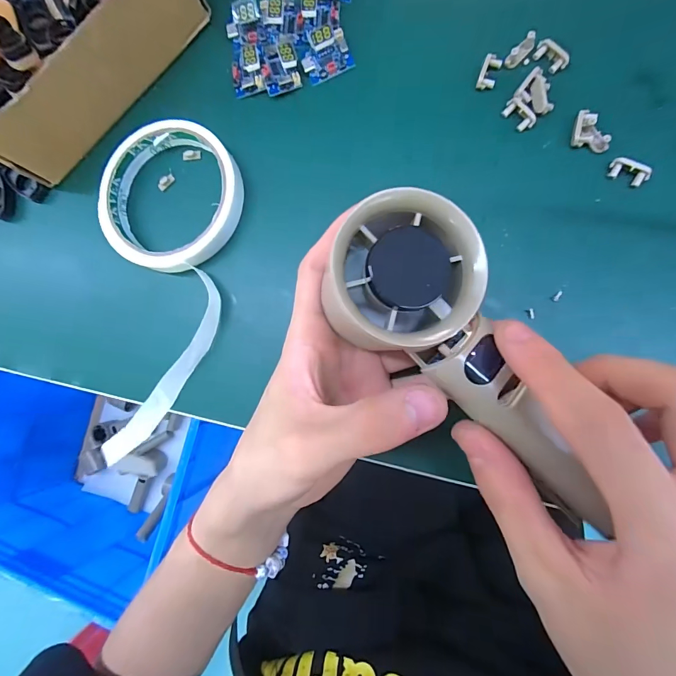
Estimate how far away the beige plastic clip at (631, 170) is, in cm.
19.6
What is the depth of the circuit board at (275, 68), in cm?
22.9
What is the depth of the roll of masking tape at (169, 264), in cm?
23.3
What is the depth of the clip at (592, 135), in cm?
20.0
